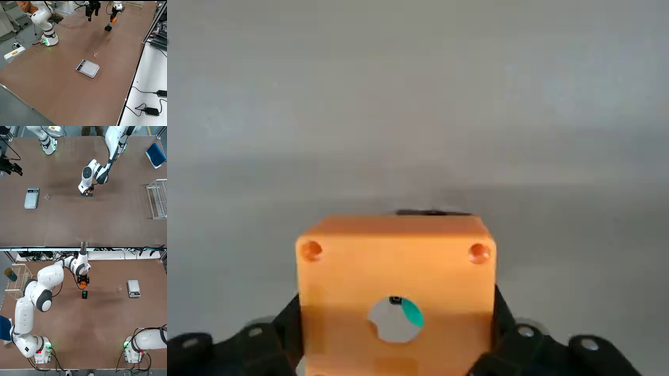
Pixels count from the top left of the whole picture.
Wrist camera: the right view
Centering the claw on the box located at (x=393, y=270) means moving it 0.0 inches left and 1.0 inches up.
